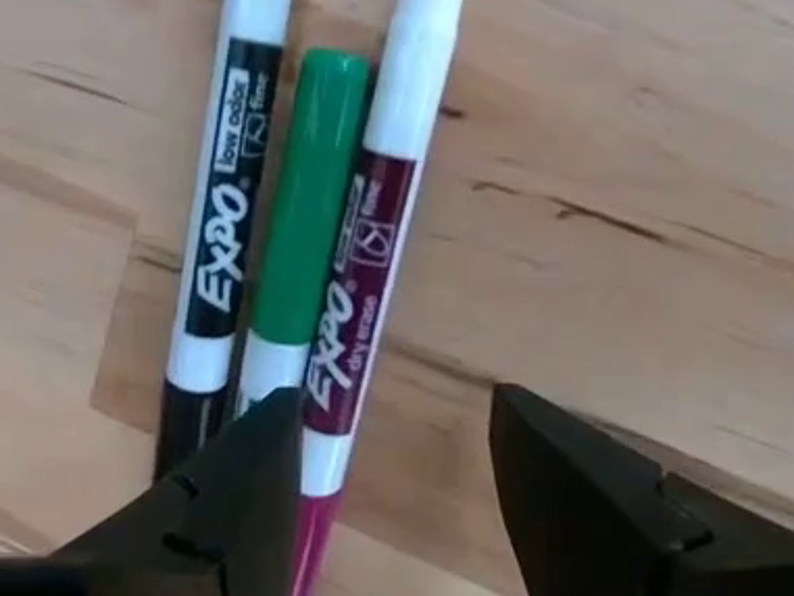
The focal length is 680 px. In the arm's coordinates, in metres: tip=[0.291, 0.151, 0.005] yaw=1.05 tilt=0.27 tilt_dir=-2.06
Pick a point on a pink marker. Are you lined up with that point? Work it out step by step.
Pink marker: at (422, 32)
Where the gripper would land: (415, 381)
Gap right in the picture ≈ -0.001 m
Gap up in the picture ≈ 0.057 m
Picture right, in the arm's axes = (cos(yaw), sin(yaw)) = (cos(1.05), sin(1.05)) = (0.498, 0.867)
Picture up, in the arm's axes = (-sin(yaw), cos(yaw)) = (-0.867, 0.498)
Move = gap right * picture right + gap up * picture up = -0.001 * (0.498, 0.867) + 0.057 * (-0.867, 0.498) = (-0.050, 0.028) m
New position = tip + move = (0.291, 0.151) + (-0.050, 0.028) = (0.241, 0.179) m
Length of the move = sqrt((-0.050)^2 + 0.028^2) = 0.057 m
Lined up (within 0.02 m)? 0.057 >= 0.02, so no
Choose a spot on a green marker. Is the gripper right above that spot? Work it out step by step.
Green marker: at (334, 69)
Where the gripper would land: (415, 381)
Gap right in the picture ≈ -0.013 m
Gap up in the picture ≈ 0.053 m
Picture right, in the arm's axes = (cos(yaw), sin(yaw)) = (cos(1.05), sin(1.05)) = (0.498, 0.867)
Picture up, in the arm's axes = (-sin(yaw), cos(yaw)) = (-0.867, 0.498)
Move = gap right * picture right + gap up * picture up = -0.013 * (0.498, 0.867) + 0.053 * (-0.867, 0.498) = (-0.052, 0.015) m
New position = tip + move = (0.291, 0.151) + (-0.052, 0.015) = (0.239, 0.166) m
Length of the move = sqrt((-0.052)^2 + 0.015^2) = 0.054 m
Lined up (within 0.02 m)? 0.054 >= 0.02, so no
